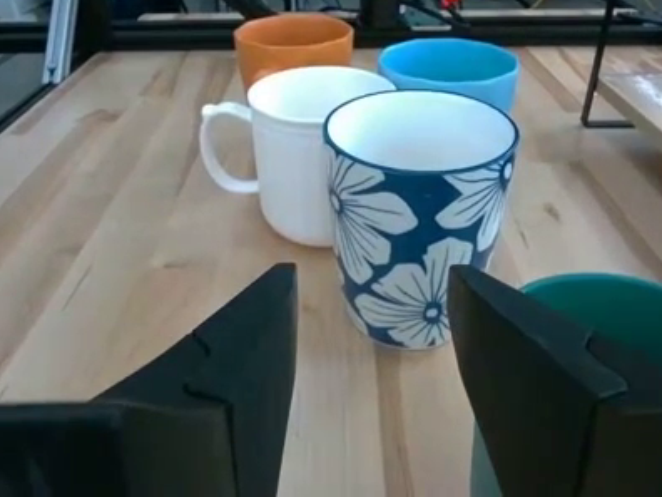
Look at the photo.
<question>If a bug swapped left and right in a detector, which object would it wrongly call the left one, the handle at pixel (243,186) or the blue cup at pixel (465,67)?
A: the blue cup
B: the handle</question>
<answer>A</answer>
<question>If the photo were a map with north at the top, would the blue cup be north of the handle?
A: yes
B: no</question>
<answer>A</answer>
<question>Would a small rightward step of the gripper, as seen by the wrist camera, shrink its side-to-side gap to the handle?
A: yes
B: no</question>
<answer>B</answer>
